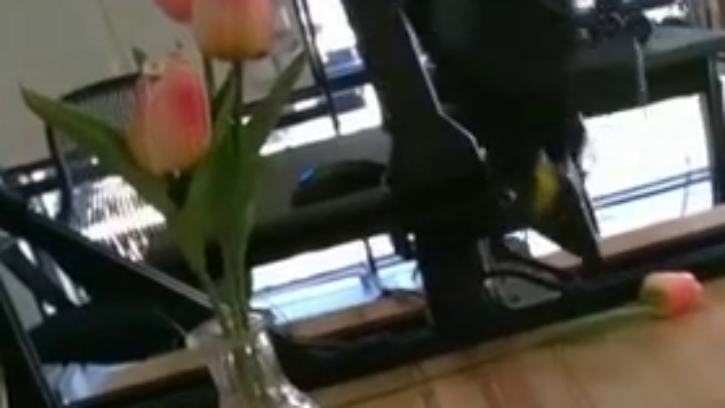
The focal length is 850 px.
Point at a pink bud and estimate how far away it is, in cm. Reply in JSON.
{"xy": [671, 292], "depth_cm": 65.4}
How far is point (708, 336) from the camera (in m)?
0.618
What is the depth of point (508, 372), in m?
0.638
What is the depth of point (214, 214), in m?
0.402
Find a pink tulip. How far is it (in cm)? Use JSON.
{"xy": [167, 131], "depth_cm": 37.1}
